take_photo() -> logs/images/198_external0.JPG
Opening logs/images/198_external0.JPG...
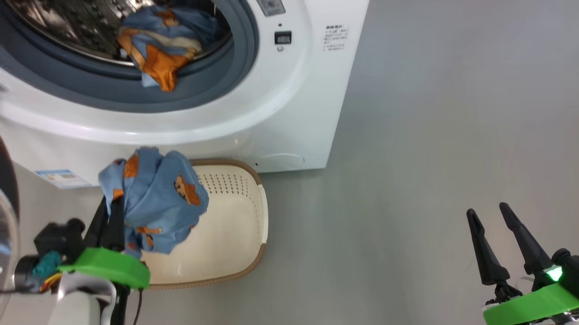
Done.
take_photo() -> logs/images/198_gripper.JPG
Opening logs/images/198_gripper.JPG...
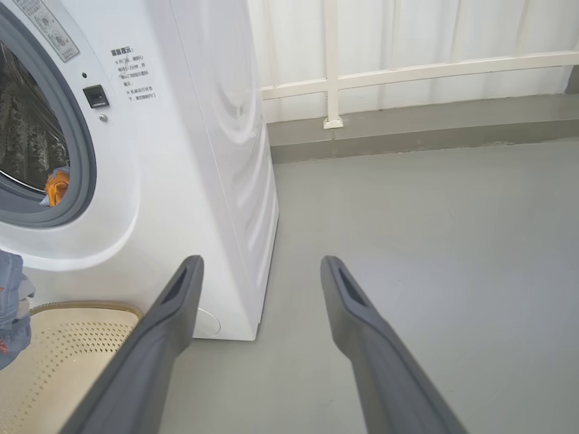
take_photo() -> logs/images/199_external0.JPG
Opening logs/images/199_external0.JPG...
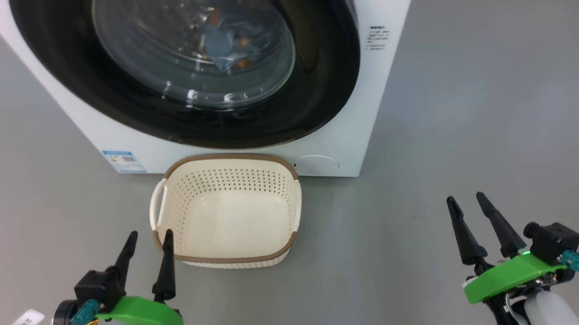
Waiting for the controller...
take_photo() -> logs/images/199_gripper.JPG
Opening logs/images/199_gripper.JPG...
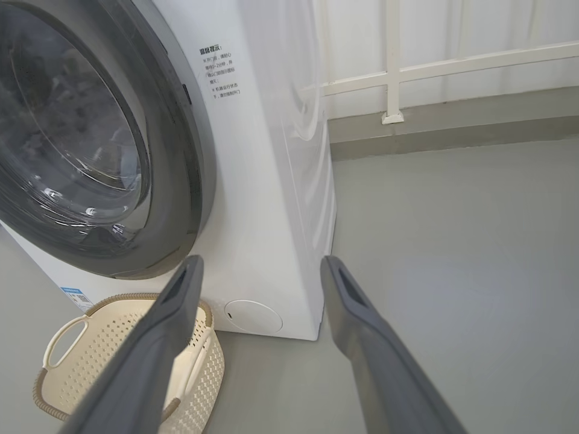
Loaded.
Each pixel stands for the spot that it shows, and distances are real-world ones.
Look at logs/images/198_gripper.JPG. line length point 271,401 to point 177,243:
27.6 centimetres
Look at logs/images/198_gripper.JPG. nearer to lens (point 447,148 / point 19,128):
point 19,128
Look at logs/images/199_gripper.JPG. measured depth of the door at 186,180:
29.6 centimetres
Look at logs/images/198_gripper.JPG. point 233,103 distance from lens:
42.7 centimetres
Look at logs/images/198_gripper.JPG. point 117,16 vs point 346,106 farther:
point 346,106
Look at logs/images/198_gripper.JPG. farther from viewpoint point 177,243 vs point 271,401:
point 271,401
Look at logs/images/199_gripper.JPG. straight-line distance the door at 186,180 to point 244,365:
36.6 centimetres
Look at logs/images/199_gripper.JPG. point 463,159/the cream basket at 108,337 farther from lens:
point 463,159
